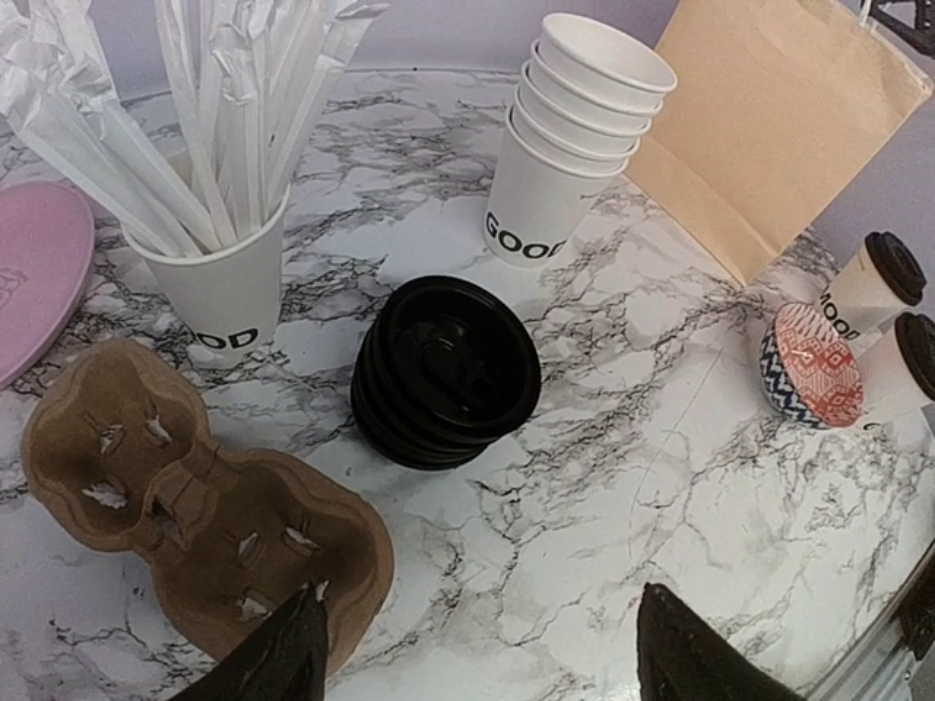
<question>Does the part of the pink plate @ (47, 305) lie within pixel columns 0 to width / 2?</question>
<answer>yes</answer>
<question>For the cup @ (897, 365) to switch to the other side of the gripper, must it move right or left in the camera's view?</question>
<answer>left</answer>
